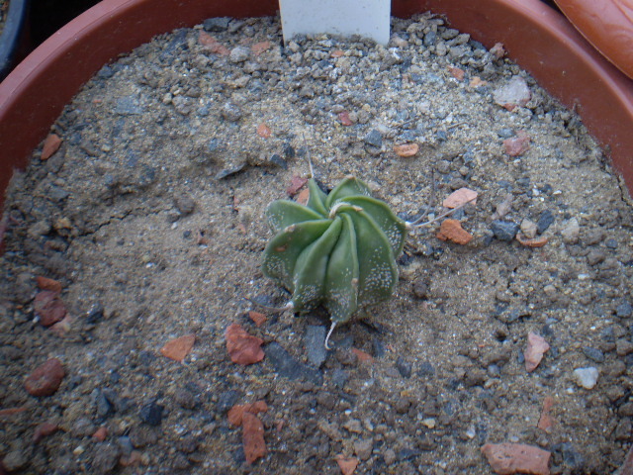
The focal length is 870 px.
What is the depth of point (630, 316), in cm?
16.3
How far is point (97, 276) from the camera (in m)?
0.17
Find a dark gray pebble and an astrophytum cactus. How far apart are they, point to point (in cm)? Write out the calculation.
Dark gray pebble: pixel (291, 365), depth ≈ 16.0 cm
Astrophytum cactus: pixel (335, 248), depth ≈ 15.0 cm
Gap across the image ≈ 2.3 cm
Depth gap = 16.0 − 15.0 = 1.0 cm
Distance = √(gap across the image² + depth gap²) = √(2.3² + 1.0²) = 2.5 cm
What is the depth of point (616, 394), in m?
0.15
